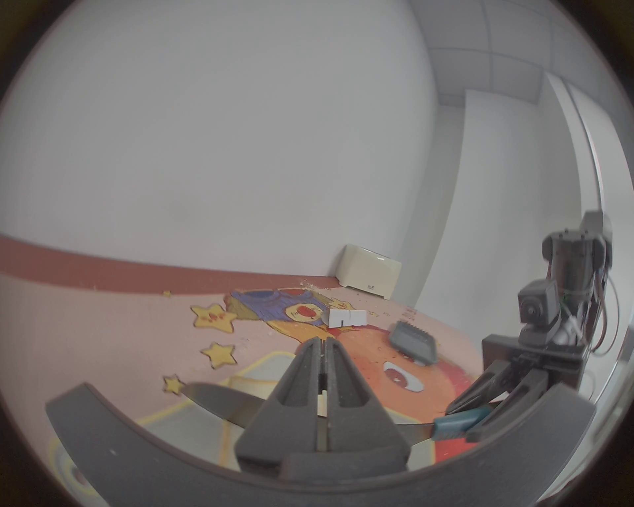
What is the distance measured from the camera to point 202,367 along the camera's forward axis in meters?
0.14

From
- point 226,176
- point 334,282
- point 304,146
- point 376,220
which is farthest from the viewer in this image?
point 376,220

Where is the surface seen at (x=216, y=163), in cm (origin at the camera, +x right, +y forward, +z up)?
(-19.4, 27.0, 16.9)

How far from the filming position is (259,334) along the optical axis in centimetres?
21.9

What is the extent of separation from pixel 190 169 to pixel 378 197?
2.053 ft

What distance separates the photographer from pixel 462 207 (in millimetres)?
912

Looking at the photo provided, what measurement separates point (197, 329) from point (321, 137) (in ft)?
1.70

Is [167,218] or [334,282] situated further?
[334,282]

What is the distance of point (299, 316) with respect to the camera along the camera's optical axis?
11.42 inches

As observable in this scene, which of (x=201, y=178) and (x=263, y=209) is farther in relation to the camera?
(x=263, y=209)

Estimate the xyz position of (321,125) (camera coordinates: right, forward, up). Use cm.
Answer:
(0.4, 41.8, 36.3)

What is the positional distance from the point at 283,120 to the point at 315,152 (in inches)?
4.76

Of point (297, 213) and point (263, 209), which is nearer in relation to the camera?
point (263, 209)

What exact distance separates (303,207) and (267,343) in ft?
1.08

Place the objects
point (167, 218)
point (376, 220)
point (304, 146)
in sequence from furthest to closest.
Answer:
1. point (376, 220)
2. point (304, 146)
3. point (167, 218)

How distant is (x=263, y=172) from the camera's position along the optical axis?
0.34m

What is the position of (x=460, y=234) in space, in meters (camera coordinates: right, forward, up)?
(0.910, 0.925, 0.125)

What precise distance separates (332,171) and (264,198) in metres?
0.23

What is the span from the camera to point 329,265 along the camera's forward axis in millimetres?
538

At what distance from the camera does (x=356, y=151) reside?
0.54m

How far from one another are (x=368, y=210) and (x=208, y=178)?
1.741 feet

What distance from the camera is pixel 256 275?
1.230ft

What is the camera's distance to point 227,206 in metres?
0.30
